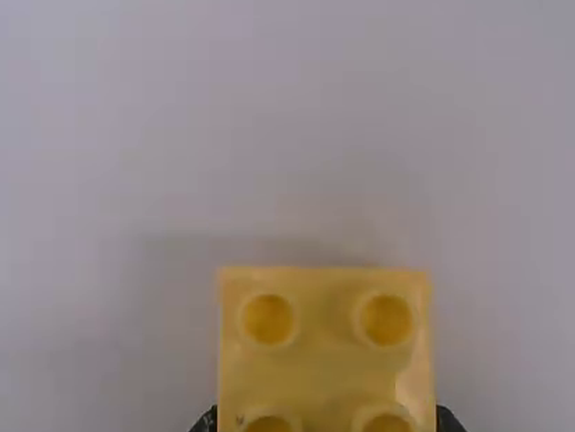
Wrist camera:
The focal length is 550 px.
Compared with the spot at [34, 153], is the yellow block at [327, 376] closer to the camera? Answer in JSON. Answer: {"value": true}
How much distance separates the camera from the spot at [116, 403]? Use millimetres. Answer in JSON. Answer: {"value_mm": 103}
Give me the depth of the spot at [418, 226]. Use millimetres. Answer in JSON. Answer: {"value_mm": 103}
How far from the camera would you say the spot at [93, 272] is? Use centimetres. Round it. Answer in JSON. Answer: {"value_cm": 11}
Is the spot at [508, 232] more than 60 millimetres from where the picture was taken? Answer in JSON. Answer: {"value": true}
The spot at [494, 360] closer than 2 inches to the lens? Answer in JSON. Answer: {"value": false}
